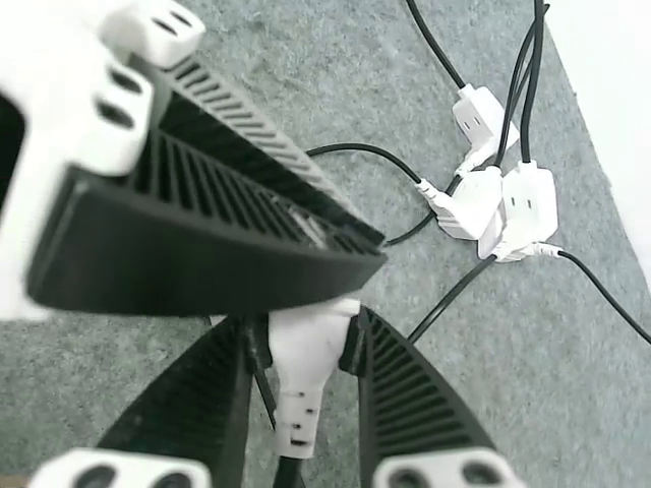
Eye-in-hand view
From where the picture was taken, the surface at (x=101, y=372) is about twenty-three centimetres away.
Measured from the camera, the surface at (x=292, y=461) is eleven centimetres away.
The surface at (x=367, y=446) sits eight centimetres from the camera.
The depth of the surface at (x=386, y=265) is thirty-one centimetres.
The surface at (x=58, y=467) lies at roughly seven centimetres from the camera.
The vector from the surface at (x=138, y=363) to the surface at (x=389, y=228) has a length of eighteen centimetres.
